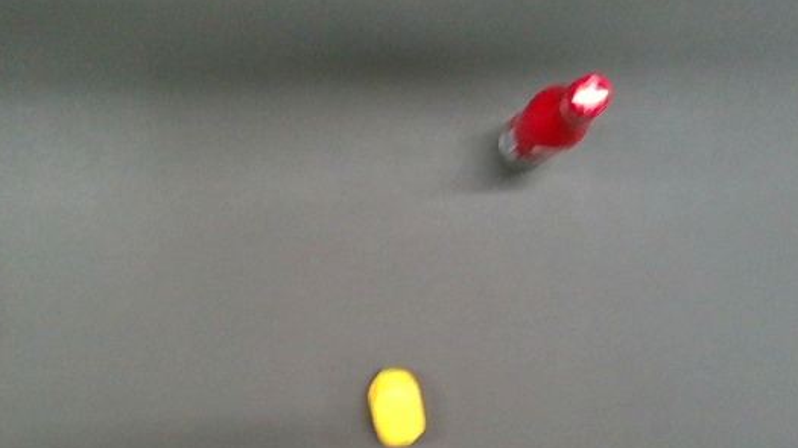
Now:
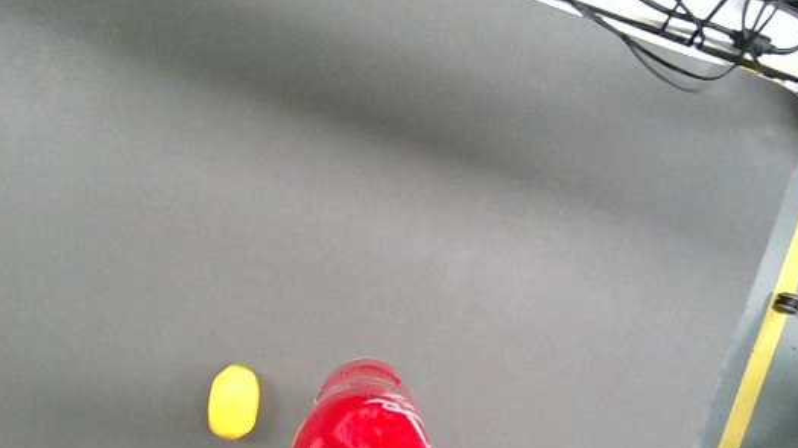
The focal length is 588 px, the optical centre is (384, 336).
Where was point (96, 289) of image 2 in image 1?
[218, 339]
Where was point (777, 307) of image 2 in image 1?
out of view
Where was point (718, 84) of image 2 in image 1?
out of view
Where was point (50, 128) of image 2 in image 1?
[118, 192]
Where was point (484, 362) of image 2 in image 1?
[641, 277]
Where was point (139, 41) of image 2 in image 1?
[172, 69]
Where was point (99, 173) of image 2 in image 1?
[181, 221]
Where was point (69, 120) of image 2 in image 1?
[132, 178]
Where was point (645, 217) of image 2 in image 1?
[775, 54]
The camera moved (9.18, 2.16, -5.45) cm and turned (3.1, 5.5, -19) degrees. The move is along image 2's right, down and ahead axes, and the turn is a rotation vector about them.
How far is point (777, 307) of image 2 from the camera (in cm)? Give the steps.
Same point in image 1: out of view, so can't triangulate
Estimated depth ~ 163.9 cm
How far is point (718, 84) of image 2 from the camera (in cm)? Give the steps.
Same point in image 1: out of view, so can't triangulate
Estimated depth ~ 66.5 cm
